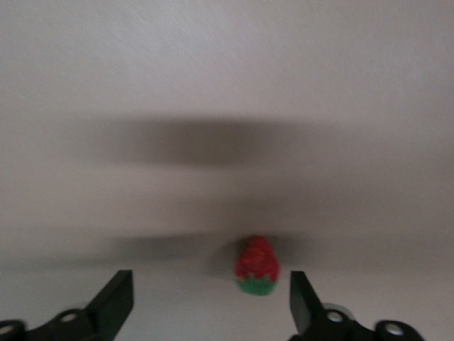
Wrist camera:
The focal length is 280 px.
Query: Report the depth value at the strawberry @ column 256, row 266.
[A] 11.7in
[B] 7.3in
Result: B
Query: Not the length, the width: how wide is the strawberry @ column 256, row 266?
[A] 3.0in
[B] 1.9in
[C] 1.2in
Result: C
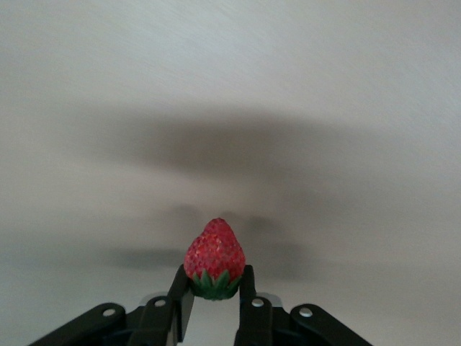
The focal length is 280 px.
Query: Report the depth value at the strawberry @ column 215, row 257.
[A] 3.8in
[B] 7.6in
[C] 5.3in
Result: C
